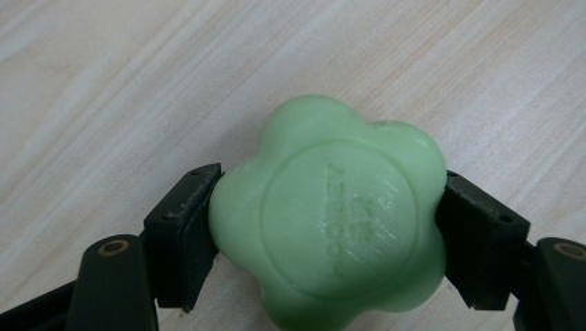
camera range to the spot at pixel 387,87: 115 mm
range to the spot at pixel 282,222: 70 mm
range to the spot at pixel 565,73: 115 mm
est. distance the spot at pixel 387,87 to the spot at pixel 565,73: 69 mm
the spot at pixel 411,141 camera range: 74 mm
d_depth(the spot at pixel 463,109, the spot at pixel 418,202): 42 mm
